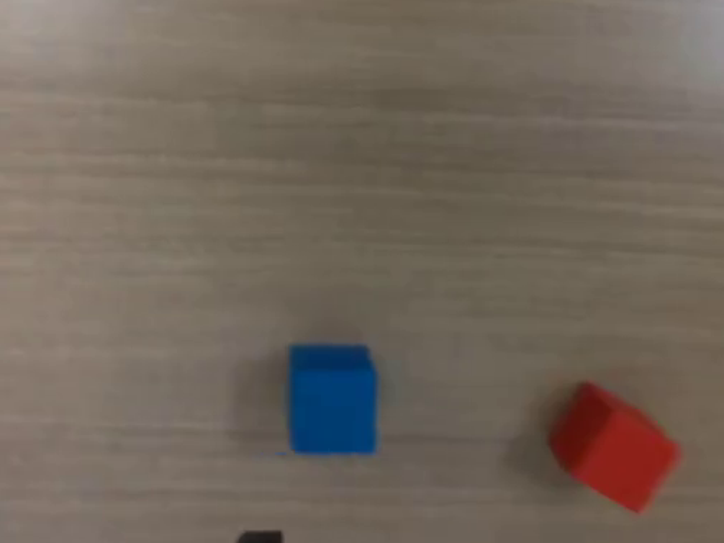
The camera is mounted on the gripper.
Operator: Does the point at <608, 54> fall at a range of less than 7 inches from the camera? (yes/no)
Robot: no
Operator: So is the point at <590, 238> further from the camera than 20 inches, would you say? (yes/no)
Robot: no
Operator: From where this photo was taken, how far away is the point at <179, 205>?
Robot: 10.5 inches
